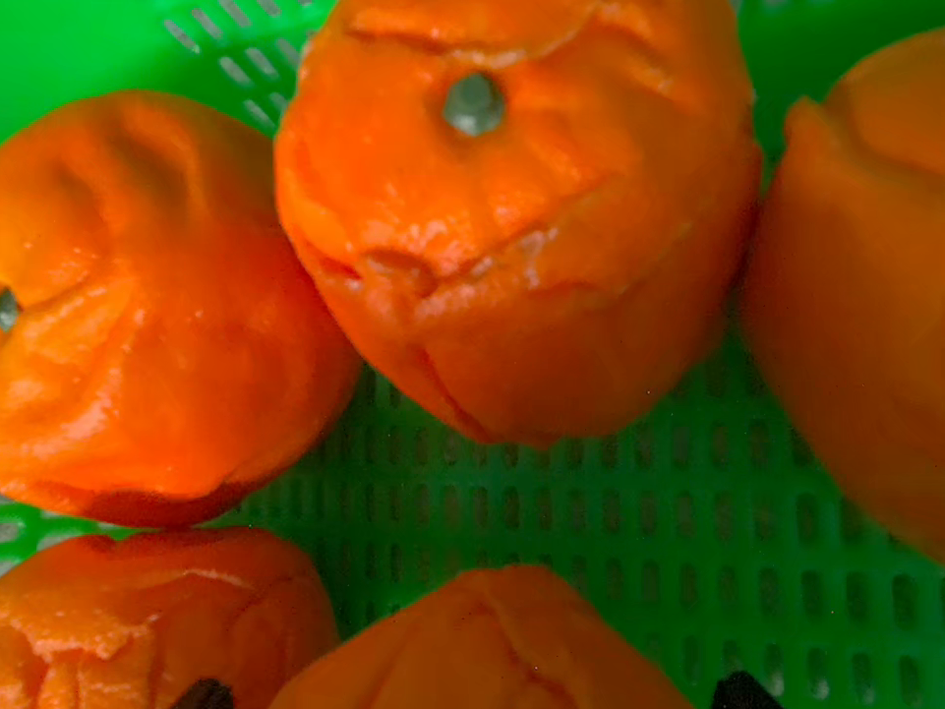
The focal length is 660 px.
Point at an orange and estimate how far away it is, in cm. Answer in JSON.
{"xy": [519, 153], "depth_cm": 7.5}
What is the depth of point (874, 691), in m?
0.106
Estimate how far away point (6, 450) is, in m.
0.102
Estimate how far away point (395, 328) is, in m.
0.081
